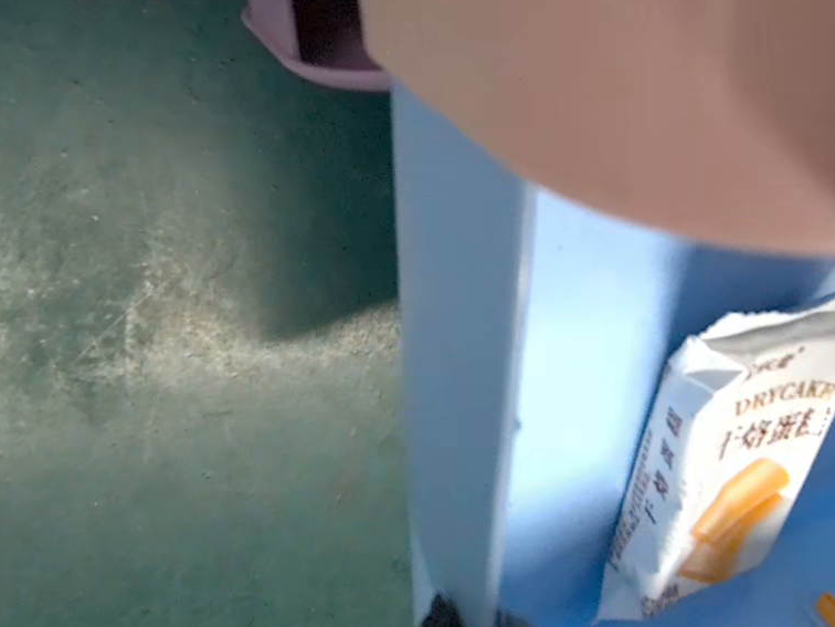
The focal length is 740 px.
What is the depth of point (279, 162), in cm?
17.4
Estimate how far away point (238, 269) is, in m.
0.179
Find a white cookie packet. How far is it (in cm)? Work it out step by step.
Pixel: (753, 383)
Edges: (651, 615), (784, 313)
Span in the image = sqrt((784 - 651)**2 + (615 - 313)**2) = 330 px
Physical span ~ 6.7 cm
Depth = focal length * physical span / span in the image = 740 * 6.7 / 330 = 15.0 cm
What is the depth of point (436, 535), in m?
0.092
